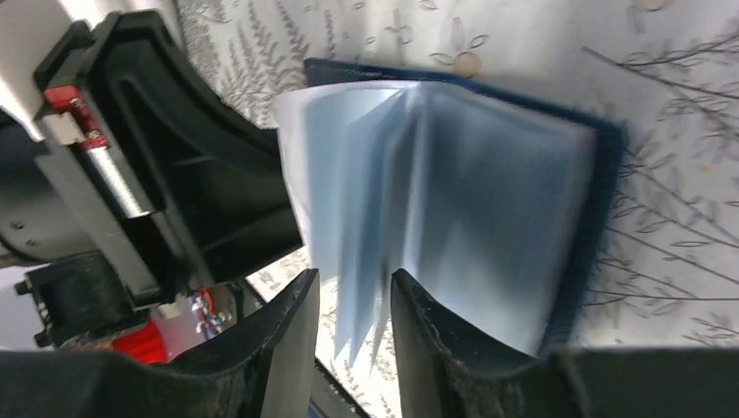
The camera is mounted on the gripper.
[request] Tell me if the spot at pixel x=58, y=39 is beyond 90 mm from the camera.
[reply] yes
[request] Which object has the greater depth, the spot at pixel x=705, y=237 or the spot at pixel x=270, y=153?
[reply] the spot at pixel x=270, y=153
[request] How far away from the viewer does the spot at pixel x=424, y=110 sit?
[reply] 151 mm
[request] In three-dimensional space, how far apart are the spot at pixel x=270, y=153 and the spot at pixel x=424, y=110?
[reply] 69 mm
[request] Does the spot at pixel x=181, y=338 or the spot at pixel x=282, y=29 sit farther from the camera?
[reply] the spot at pixel x=181, y=338
[request] Along the viewing direction, how far away is the spot at pixel x=644, y=230?
[reply] 127 mm
